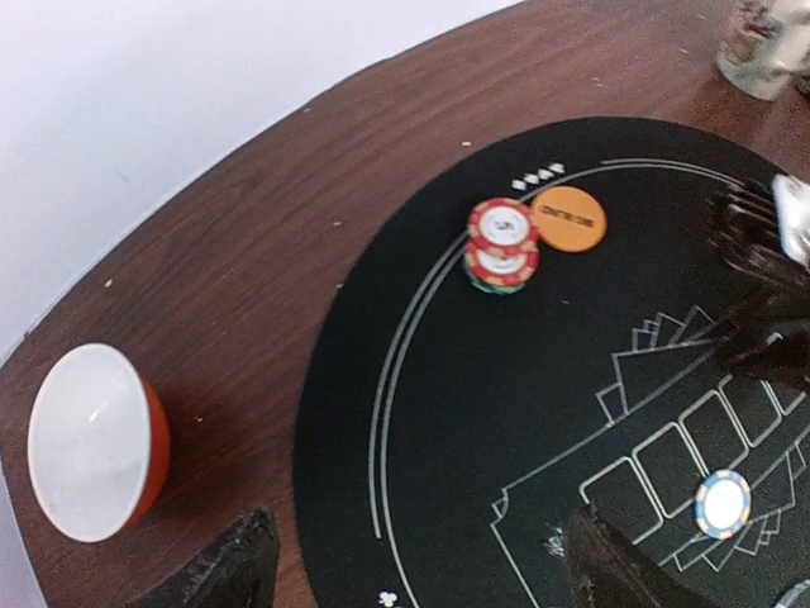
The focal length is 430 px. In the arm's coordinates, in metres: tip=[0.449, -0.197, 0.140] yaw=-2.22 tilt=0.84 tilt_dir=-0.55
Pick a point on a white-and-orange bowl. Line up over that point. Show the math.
White-and-orange bowl: at (95, 437)
Where the gripper would land: (450, 509)
Offset right in the picture ~ -0.232 m
Offset up in the picture ~ 0.023 m
Picture right, in the arm's axes = (cos(yaw), sin(yaw)) = (cos(-2.22), sin(-2.22)) = (-0.605, -0.797)
Picture up, in the arm's axes = (-sin(yaw), cos(yaw)) = (0.797, -0.605)
Move = offset right * picture right + offset up * picture up = -0.232 * (-0.605, -0.797) + 0.023 * (0.797, -0.605) = (0.159, 0.171) m
New position = tip + move = (0.449, -0.197) + (0.159, 0.171) = (0.608, -0.026) m
Length of the move = sqrt(0.159**2 + 0.171**2) = 0.233 m
Lined up before moving (within 0.02 m)? 0.233 >= 0.02, so no
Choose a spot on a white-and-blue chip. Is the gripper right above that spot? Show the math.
White-and-blue chip: at (722, 504)
Where the gripper would land: (450, 509)
Offset right in the picture ~ 0.158 m
Offset up in the picture ~ -0.014 m
Picture right, in the arm's axes = (cos(yaw), sin(yaw)) = (cos(-2.22), sin(-2.22)) = (-0.605, -0.797)
Picture up, in the arm's axes = (-sin(yaw), cos(yaw)) = (0.797, -0.605)
Move = offset right * picture right + offset up * picture up = 0.158 * (-0.605, -0.797) + (-0.014) * (0.797, -0.605) = (-0.107, -0.117) m
New position = tip + move = (0.449, -0.197) + (-0.107, -0.117) = (0.342, -0.314) m
Length of the move = sqrt((-0.107)**2 + (-0.117)**2) = 0.159 m
Lined up (within 0.02 m)? 0.159 >= 0.02, so no
